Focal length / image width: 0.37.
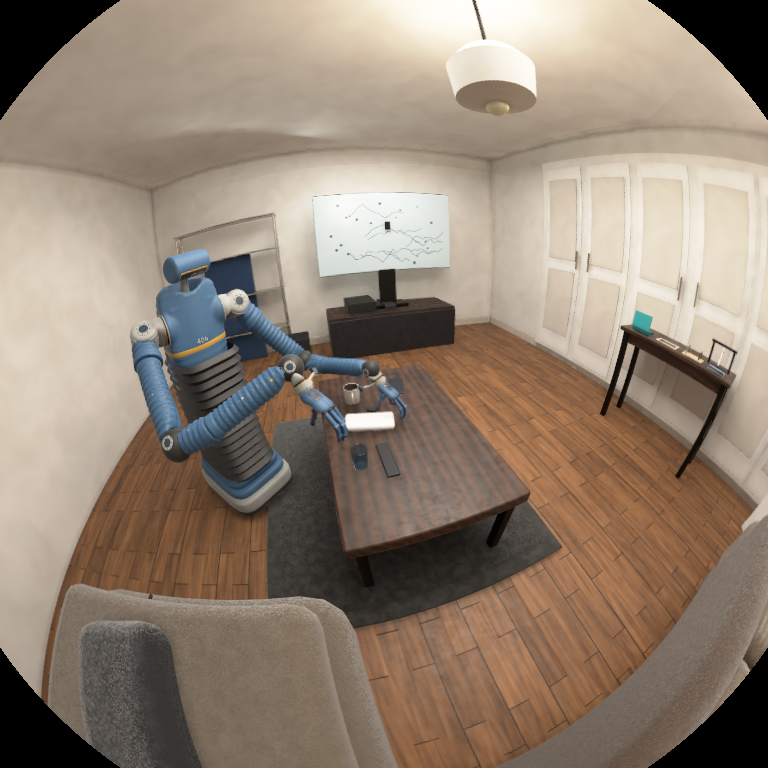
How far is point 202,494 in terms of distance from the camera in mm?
1454

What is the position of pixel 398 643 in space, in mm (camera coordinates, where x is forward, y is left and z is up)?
(764, -57, -1014)

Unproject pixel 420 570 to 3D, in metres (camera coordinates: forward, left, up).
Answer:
(1.048, -0.162, -0.827)

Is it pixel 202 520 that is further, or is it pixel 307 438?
pixel 307 438

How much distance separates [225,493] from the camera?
1.32 m

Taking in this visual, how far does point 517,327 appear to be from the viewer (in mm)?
3614

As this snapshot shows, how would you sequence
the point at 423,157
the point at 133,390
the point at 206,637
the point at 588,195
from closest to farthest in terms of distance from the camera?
the point at 206,637 < the point at 588,195 < the point at 133,390 < the point at 423,157

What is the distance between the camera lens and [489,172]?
3.12 metres

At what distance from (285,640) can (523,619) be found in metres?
0.97

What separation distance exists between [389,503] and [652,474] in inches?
74.93

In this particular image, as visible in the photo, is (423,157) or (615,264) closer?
(615,264)

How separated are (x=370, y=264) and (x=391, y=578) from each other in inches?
117.99

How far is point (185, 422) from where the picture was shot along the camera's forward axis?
7.140 ft

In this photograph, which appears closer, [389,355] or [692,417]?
[692,417]

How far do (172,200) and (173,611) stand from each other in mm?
4077

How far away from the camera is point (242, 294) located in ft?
3.99

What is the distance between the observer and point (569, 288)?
8.020ft

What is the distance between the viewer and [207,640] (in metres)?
0.36

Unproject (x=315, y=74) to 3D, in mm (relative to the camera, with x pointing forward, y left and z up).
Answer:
(1005, 459, 2076)

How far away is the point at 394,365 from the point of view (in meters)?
2.97

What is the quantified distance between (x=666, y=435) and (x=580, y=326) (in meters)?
1.44

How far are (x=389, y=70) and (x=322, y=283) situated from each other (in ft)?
8.65

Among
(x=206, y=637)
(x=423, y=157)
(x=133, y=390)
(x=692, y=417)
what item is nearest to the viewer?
(x=206, y=637)
